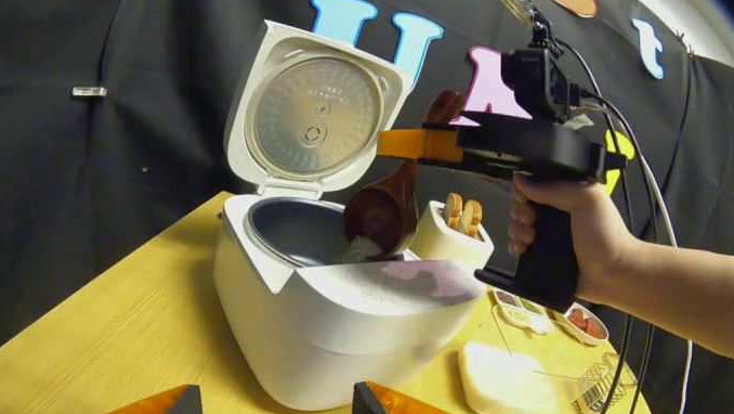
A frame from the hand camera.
The actual distance between the open rice cooker at pixel (328, 311) and the table at pixel (101, 335) is close to 26.2 centimeters.
The actual distance between the chopstick holder at pixel (450, 240) and pixel (349, 8) is close to 65.5 centimeters.
The actual distance between pixel (272, 93) and pixel (503, 251) is close to 80.4 centimeters.
The actual distance between pixel (197, 408) and pixel (30, 92) is close to 77.8 centimeters.
